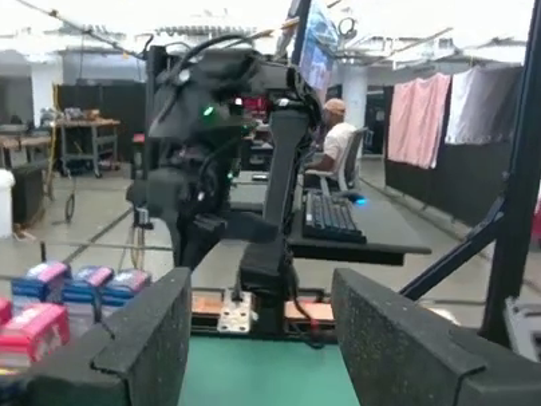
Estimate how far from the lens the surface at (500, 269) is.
27.4 inches

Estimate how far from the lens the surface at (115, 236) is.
156.0 inches

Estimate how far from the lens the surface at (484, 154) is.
185.1 inches

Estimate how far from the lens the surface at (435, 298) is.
127.4 inches

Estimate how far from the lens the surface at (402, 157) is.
241.9 inches

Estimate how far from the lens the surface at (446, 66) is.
211.4 inches

